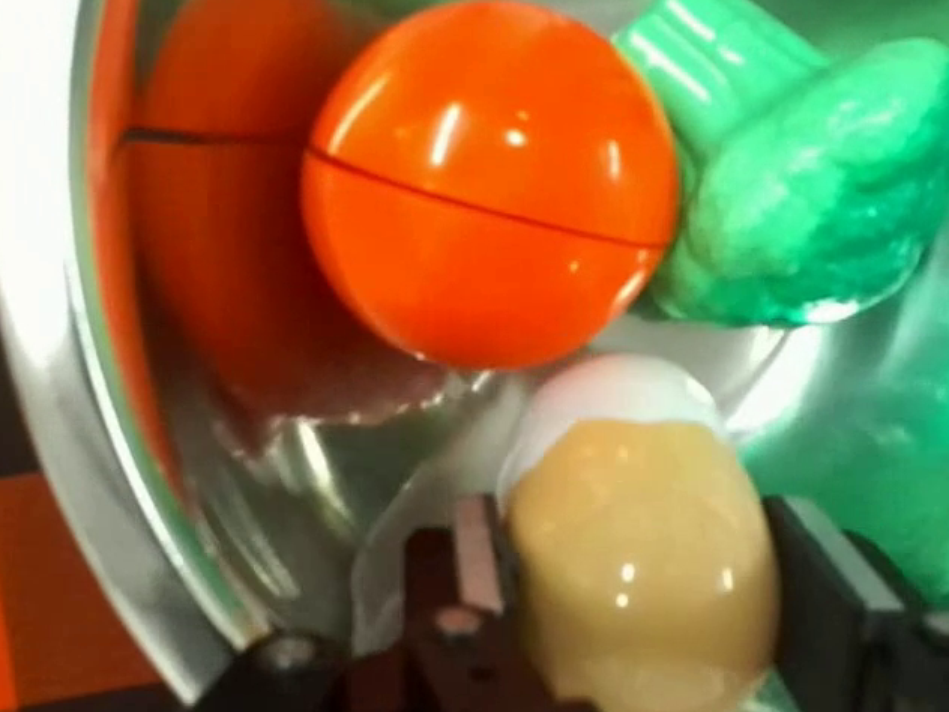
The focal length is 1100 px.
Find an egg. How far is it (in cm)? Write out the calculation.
Position in the image: (634, 509)
Endpoints: (519, 568), (769, 531)
Size in the image = √((769 - 519)² + (568 - 531)²) = 253 px
Real size ≈ 3.5 cm
Distance from the camera = focal length · real size / size in the image = 1100 · 3.5 / 253 = 15.2 cm
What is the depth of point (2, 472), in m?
0.19
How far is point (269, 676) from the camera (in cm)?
11.5
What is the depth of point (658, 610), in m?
0.14
